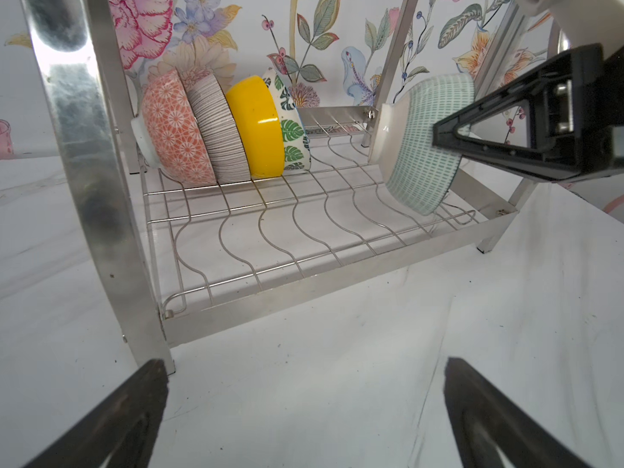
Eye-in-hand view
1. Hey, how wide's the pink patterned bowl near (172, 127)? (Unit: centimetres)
Approximately 4.6 cm.
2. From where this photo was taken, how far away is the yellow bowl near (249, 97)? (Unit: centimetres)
It's about 29.0 cm away.
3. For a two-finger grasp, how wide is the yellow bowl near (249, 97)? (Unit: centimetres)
4.1 cm or so.
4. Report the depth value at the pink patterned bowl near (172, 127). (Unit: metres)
About 0.255 m from the camera.
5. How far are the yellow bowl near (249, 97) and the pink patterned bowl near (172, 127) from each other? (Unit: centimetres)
Approximately 8.0 cm.
